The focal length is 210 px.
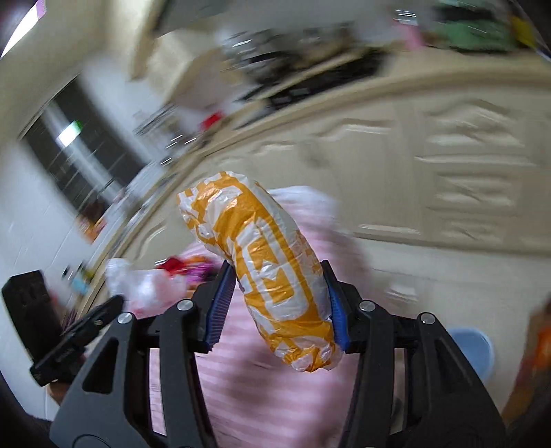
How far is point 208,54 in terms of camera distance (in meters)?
1.13

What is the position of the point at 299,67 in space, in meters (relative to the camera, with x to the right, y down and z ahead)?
(0.088, -0.576, 0.699)

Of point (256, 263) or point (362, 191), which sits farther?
point (362, 191)

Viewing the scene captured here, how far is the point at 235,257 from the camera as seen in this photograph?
0.10 m

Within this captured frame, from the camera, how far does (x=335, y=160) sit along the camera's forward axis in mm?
766

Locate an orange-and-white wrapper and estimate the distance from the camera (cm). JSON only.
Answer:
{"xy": [272, 272], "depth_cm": 9.3}

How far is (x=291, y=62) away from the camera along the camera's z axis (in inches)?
27.22

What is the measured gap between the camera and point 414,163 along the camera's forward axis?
563 millimetres

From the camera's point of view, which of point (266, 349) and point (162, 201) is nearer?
point (266, 349)

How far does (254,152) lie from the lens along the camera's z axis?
101.5 cm

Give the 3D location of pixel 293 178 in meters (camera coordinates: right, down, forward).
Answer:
(0.080, -0.164, 1.010)

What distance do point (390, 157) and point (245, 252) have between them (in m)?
0.67

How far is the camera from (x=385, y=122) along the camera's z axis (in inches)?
20.39

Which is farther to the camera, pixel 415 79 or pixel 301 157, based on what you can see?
pixel 301 157

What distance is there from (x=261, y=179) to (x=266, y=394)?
3.549ft

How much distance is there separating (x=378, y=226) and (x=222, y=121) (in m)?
1.53

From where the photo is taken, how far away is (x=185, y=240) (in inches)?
50.67

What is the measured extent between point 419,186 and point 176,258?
0.78m
